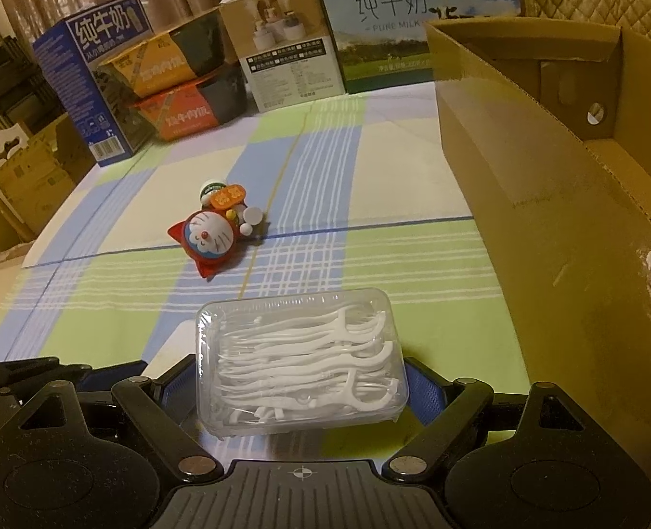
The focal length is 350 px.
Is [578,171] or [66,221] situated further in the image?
[66,221]

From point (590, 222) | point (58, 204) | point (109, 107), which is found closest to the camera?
point (590, 222)

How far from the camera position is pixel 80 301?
0.30m

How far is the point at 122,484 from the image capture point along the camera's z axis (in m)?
0.04

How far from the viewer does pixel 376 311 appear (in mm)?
133

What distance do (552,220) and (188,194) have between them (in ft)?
1.17

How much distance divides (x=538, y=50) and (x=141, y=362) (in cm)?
37.8

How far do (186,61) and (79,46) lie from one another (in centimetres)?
18.8

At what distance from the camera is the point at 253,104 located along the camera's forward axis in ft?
1.68

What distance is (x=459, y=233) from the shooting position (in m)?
0.24

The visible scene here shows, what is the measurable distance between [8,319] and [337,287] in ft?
1.34

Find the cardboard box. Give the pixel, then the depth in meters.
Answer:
(544, 212), 0.116 meters

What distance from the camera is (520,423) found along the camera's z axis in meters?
0.07

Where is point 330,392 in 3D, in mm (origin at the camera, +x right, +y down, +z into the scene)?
(2, 42, 114)

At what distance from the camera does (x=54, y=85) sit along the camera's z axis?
1.326ft

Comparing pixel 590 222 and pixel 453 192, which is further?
pixel 453 192

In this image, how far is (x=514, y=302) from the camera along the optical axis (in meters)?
0.18

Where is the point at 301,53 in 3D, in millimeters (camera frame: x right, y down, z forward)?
(-28, -279, 419)

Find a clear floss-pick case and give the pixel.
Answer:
(303, 366)
